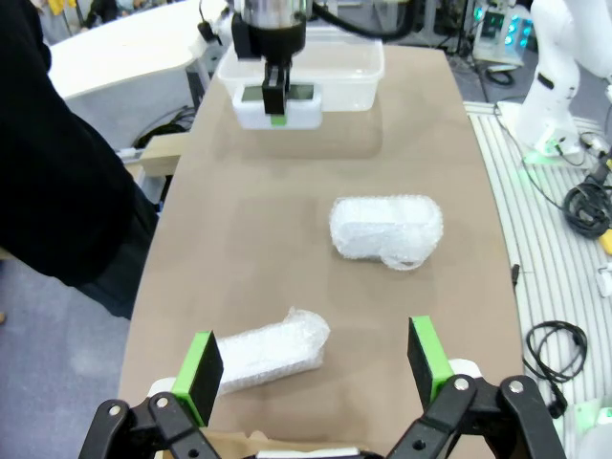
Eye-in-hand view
How far is it from the point at (x=512, y=309) over to the point at (x=502, y=89)?
Options: 218 centimetres | 494 centimetres | 328 centimetres | 145 centimetres
218 centimetres

How far is it from the point at (x=132, y=164) over to the point at (x=538, y=237)?
Options: 196 centimetres | 325 centimetres
196 centimetres

How far is it from the point at (x=146, y=266) over to the point at (x=360, y=180)?
Options: 146 centimetres | 40 centimetres | 76 centimetres
40 centimetres

From where this photo was taken, how far away is the point at (x=538, y=237)?
Options: 15 centimetres | 7 centimetres | 66 centimetres | 31 centimetres
66 centimetres

distance camera the point at (x=360, y=180)
Options: 86 centimetres | 60 centimetres
60 centimetres

